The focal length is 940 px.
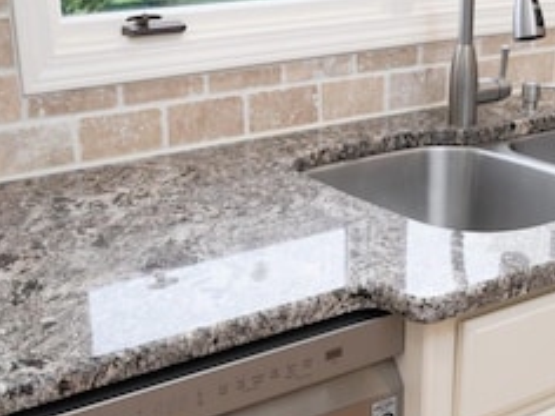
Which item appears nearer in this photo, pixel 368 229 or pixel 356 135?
pixel 368 229

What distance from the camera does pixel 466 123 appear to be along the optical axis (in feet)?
5.76

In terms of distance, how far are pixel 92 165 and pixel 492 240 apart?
0.69 m

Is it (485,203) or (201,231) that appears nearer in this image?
(201,231)

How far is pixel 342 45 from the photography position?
177cm

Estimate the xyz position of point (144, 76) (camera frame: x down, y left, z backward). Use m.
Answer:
(-0.22, 0.22, -1.58)

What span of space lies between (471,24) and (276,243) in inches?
28.0

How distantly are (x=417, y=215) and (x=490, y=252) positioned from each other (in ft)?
1.84

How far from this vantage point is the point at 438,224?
172 centimetres

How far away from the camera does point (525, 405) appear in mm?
1243

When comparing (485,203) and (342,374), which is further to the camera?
(485,203)

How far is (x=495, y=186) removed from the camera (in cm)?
170

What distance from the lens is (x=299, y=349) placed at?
3.49 feet

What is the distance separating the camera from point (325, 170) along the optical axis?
1652mm

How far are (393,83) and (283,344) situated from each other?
0.92 m

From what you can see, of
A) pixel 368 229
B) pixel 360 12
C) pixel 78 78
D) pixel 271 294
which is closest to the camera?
pixel 271 294

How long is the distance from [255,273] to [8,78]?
58 centimetres

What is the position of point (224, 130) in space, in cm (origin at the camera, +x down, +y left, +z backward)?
(-14, 9, -169)

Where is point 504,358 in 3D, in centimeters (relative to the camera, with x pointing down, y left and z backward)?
(19, -29, -118)

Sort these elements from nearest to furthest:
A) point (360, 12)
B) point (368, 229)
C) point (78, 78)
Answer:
1. point (368, 229)
2. point (78, 78)
3. point (360, 12)

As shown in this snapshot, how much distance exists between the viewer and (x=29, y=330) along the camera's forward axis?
1.00m

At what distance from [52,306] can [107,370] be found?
0.16 metres

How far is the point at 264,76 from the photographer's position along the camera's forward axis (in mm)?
1707
